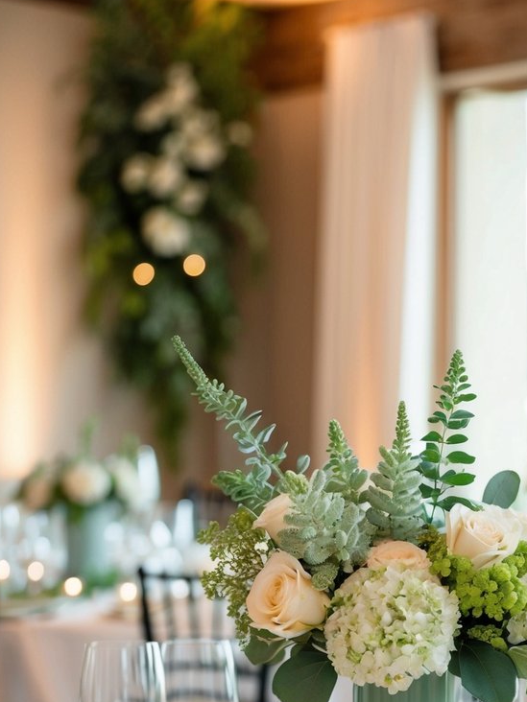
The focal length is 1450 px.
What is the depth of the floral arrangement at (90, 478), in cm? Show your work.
Opposite edges: (14, 496), (143, 484)
Actual size: about 38.5 cm
Apparent size = sqrt((143 - 14)^2 + (496 - 484)^2) = 130 px
Depth = focal length * actual size / apparent size = 1450 * 38.5 / 130 = 429.4 cm
